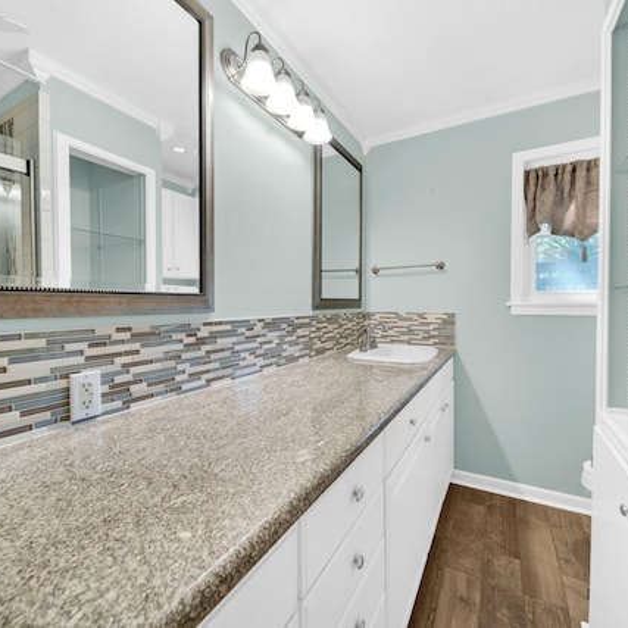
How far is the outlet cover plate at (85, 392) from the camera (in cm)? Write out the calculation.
Edges: (84, 371), (85, 419)
Actual size: about 11.8 cm
Size in the image = sqrt((85 - 84)^2 + (419 - 371)^2) = 48 px
Focal length: about 340 px
Depth = focal length * actual size / size in the image = 340 * 11.8 / 48 = 83.6 cm
